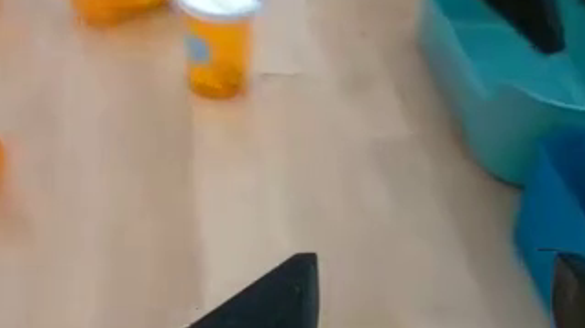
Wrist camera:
Input: If you measured straight from the spot at (x=464, y=262) to the spot at (x=479, y=65) with a ruler, what would you get, in metres?
Output: ~0.187 m
Input: If you measured straight from the spot at (x=380, y=131) to the spot at (x=66, y=255) with a ruler, what would you get, in metres?
Output: ~0.196 m
Input: If you measured straight from the spot at (x=389, y=81) to the spot at (x=198, y=211) with a ruler, what would you get, in metres?
Output: ~0.174 m
Input: Depth estimate for the spot at (x=380, y=131), please. [metres]
Output: Estimated at 0.383 m.
Input: depth check: the spot at (x=66, y=255) beyond the spot at (x=494, y=35)? Yes or no?
Output: no
Input: What's the camera's distance to the spot at (x=198, y=211), in metres?
Output: It's 0.324 m away.
Input: Tell me which of the spot at (x=479, y=65) and the spot at (x=464, y=262) is more distant from the lens.
Output: It would be the spot at (x=479, y=65).
Input: How far away from the viewer does the spot at (x=389, y=81) sit, in metres?
Output: It's roughly 0.419 m from the lens.
